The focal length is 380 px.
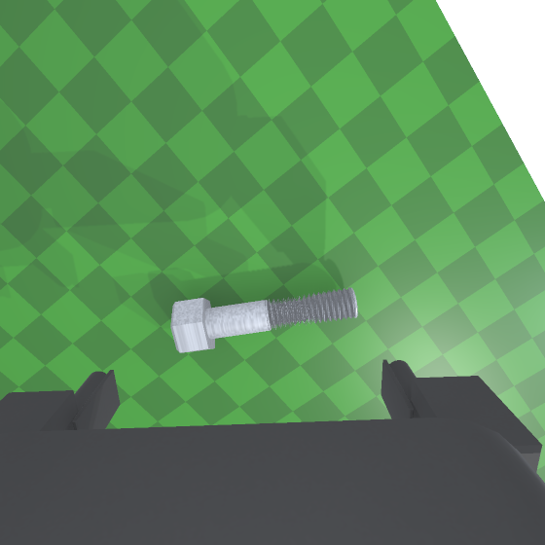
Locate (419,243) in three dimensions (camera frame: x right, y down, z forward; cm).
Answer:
(5.6, -1.1, 14.5)

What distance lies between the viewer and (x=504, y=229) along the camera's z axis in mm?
143

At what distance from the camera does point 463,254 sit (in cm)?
14.6

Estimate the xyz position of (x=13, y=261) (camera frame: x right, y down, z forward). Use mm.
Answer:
(-99, -4, 144)

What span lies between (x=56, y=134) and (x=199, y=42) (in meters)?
0.058

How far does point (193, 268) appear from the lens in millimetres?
146

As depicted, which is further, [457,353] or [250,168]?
[457,353]

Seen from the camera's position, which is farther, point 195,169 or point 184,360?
point 184,360

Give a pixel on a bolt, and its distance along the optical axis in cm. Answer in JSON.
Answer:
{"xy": [252, 316], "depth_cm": 13.7}

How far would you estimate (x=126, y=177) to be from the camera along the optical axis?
13.5 centimetres

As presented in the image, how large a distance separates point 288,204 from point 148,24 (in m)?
0.073

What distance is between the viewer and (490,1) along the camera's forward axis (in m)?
0.121

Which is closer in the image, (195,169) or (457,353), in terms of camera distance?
(195,169)

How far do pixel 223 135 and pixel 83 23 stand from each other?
54 millimetres

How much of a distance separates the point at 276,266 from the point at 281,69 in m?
0.068

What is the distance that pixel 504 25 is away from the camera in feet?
0.405

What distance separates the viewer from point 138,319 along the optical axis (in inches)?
6.02

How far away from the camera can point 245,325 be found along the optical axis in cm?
13.8
